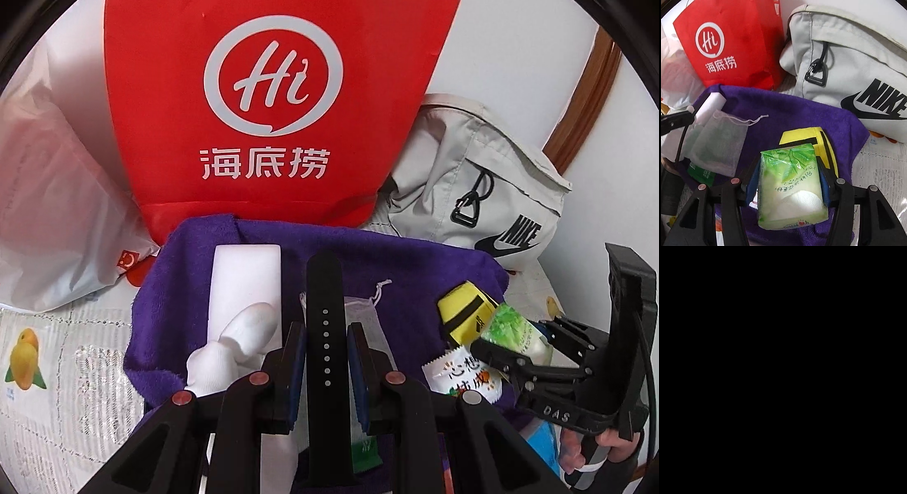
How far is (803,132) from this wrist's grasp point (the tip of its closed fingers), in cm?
4.5

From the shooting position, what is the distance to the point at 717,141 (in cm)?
16.9

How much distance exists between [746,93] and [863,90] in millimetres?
203

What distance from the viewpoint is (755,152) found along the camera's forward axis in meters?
0.175

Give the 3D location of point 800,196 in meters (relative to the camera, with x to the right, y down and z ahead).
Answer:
(0.012, 0.056, 0.076)

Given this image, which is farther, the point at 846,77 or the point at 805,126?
the point at 805,126

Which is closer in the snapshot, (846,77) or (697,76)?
(846,77)

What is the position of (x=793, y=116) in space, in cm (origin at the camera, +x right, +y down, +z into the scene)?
(1.6, -1.0, 19.5)

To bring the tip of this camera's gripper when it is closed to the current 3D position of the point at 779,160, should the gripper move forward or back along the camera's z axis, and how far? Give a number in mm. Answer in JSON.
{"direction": "back", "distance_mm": 27}

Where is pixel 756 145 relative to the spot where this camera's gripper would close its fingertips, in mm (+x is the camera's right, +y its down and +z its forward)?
(-49, -7, 54)

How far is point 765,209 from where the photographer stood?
0.242ft

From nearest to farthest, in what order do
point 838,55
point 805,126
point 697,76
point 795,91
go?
point 838,55 < point 805,126 < point 795,91 < point 697,76

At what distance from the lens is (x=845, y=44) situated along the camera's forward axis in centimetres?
10.6

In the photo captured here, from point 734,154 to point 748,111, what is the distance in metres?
0.091

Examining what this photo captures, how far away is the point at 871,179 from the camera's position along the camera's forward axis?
0.412 ft

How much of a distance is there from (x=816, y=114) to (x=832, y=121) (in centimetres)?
2.7

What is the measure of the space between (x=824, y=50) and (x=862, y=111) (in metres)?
0.101

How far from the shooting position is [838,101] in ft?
0.529

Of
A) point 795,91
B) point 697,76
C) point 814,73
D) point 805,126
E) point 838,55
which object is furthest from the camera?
point 697,76

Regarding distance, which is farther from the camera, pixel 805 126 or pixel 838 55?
pixel 805 126

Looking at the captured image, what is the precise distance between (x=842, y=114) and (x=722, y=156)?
0.641 ft

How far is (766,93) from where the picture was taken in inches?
8.01

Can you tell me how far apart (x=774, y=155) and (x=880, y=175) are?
0.174 m

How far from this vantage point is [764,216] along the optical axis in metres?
0.070

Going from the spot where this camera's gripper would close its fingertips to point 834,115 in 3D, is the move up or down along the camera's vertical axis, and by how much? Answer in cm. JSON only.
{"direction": "up", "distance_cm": 5.4}

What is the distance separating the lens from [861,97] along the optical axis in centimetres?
13.0

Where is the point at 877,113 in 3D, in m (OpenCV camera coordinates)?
(0.138, -0.016, 0.131)
